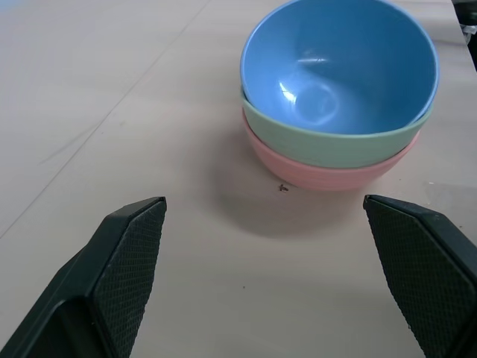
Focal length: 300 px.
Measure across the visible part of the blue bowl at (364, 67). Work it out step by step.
True span ≈ 12.7 cm
Opposite edges: (241, 67), (438, 67)
Span in the image = 438 - 241 = 197 px
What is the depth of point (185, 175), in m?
0.255
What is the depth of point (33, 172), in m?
0.276
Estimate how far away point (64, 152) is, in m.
0.289
